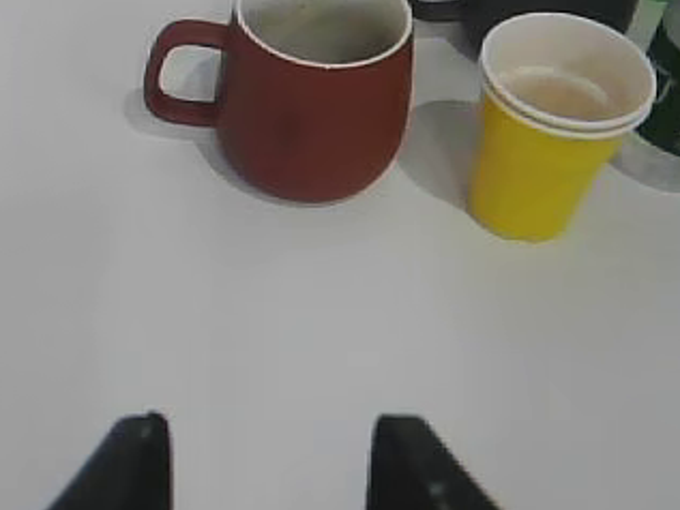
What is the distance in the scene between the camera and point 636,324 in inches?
18.17

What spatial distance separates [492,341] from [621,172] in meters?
0.131

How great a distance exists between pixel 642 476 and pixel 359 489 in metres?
0.107

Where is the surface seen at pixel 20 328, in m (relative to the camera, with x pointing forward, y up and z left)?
(0.415, -0.030, 0.128)

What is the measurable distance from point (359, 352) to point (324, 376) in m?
0.019

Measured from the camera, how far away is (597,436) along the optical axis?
16.58 inches

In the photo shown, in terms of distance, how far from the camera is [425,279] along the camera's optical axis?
46.2 cm

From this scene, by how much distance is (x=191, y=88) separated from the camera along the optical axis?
20.59 inches

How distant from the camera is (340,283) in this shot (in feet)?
1.487

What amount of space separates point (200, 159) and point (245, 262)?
2.62 inches

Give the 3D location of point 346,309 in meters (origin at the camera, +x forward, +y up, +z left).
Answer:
(0.445, -0.023, -0.003)

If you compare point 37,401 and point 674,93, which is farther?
point 674,93

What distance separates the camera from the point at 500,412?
1.383 feet

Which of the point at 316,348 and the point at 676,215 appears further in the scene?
the point at 676,215

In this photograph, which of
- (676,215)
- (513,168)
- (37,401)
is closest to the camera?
(37,401)

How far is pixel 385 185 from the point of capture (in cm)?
49.6

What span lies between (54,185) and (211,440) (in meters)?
0.148

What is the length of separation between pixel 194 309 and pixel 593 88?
19.7cm

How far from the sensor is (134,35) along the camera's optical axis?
1.794 feet

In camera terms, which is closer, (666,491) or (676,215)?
(666,491)

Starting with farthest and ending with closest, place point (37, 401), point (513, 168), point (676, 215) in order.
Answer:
point (676, 215)
point (513, 168)
point (37, 401)

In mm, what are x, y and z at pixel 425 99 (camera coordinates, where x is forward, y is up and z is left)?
(541, 79, -44)

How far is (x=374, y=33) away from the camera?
0.484 m
